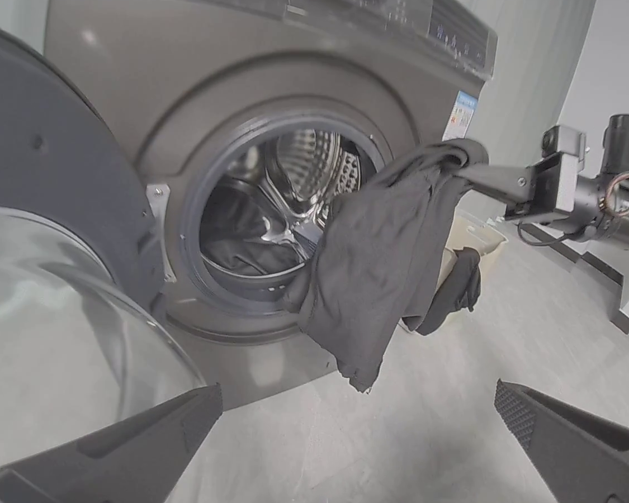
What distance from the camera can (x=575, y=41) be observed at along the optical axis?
128.4 cm

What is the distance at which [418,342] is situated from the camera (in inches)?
35.54

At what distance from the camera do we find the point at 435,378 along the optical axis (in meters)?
0.79

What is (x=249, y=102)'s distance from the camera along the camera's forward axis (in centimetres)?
28.5

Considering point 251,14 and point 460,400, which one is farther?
point 460,400

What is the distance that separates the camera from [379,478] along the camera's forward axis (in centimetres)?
53.2

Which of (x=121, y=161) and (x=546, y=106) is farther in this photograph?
(x=546, y=106)

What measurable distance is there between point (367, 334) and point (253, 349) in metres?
0.33

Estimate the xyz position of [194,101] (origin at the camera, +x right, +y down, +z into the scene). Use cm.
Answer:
(-12.2, -14.6, 25.8)

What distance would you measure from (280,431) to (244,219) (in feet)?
1.71

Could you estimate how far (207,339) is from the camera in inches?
17.65

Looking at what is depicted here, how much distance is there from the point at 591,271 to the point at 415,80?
2.67 metres

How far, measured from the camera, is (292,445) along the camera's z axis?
57.8 cm

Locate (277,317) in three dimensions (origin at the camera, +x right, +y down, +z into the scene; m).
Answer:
(-0.066, 0.114, 0.502)

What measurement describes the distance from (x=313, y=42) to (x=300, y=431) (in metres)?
0.72

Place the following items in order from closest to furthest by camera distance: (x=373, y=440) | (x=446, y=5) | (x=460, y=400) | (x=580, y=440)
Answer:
(x=580, y=440), (x=446, y=5), (x=373, y=440), (x=460, y=400)

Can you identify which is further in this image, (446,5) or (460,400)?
(460,400)

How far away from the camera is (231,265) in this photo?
1.911 ft

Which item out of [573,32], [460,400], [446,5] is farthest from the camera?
[573,32]

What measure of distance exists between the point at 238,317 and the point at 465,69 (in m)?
0.54

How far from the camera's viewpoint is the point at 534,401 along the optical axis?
6.6 cm

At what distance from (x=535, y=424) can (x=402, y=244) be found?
0.587 ft

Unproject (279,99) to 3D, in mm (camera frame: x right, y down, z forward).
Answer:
(-42, -168, 298)
